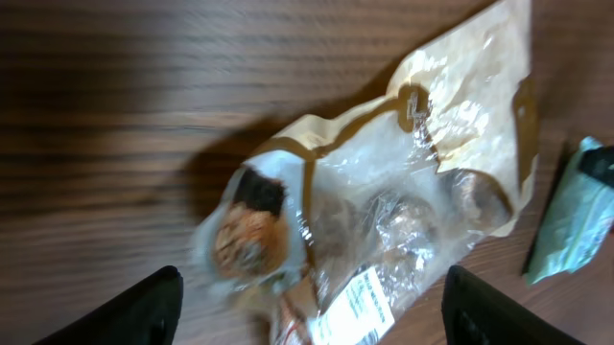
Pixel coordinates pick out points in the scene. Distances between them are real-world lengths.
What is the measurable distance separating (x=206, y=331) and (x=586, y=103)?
314mm

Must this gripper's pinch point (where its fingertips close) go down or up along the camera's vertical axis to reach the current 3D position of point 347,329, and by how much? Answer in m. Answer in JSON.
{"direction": "down", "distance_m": 0.036}

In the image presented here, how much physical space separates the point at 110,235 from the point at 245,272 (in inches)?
1.99

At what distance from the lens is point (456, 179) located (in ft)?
0.522

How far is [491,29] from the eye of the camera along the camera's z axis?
155 millimetres

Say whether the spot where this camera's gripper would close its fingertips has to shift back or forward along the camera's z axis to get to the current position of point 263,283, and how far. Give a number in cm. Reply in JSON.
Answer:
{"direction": "forward", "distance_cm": 1.9}

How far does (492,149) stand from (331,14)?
0.110 m

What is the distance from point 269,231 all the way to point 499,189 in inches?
5.35

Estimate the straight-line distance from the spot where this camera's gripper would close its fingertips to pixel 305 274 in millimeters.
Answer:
28

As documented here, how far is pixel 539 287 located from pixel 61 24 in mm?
406

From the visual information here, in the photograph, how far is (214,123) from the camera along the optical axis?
0.382 ft

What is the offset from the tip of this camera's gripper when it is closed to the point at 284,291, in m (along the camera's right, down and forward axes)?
(-0.008, 0.012, 0.025)

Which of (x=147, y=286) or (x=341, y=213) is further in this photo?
(x=341, y=213)

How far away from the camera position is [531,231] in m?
0.264

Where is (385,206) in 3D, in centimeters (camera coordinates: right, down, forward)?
(3.5, 1.5, 14.2)

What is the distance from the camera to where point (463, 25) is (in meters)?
0.149

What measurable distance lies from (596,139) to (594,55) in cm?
8.2

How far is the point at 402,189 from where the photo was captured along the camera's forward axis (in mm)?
146

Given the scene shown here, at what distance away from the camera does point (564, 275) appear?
330 millimetres

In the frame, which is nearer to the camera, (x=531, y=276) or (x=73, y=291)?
(x=73, y=291)

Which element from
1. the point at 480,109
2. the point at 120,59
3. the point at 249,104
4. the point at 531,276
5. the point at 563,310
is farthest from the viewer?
the point at 563,310

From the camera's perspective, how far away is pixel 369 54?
0.139 m

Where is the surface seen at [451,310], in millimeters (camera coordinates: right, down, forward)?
(38, 36, 82)

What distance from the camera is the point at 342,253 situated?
132 millimetres

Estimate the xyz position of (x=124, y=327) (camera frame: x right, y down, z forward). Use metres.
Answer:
(-0.039, 0.032, 0.065)

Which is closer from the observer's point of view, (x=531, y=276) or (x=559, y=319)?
(x=531, y=276)

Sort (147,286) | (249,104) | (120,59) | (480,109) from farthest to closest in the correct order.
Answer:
(480,109) → (249,104) → (120,59) → (147,286)
